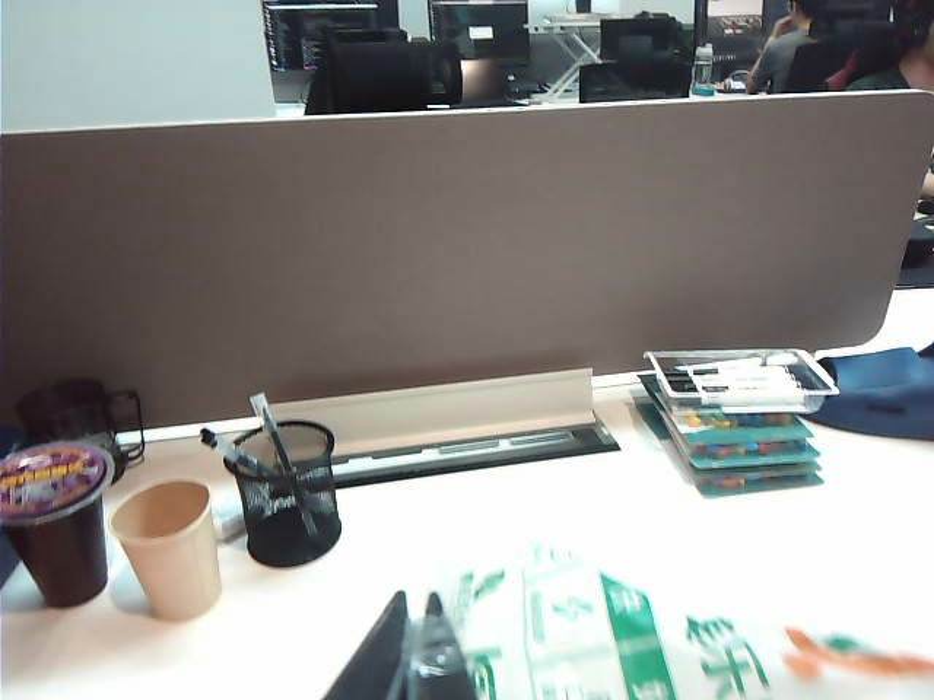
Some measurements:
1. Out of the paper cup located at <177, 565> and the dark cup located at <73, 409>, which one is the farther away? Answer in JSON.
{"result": "dark cup"}
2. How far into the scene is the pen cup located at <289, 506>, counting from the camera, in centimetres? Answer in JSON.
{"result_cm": 56.7}
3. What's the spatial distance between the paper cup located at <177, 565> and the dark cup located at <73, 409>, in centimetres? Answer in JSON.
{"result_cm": 23.9}
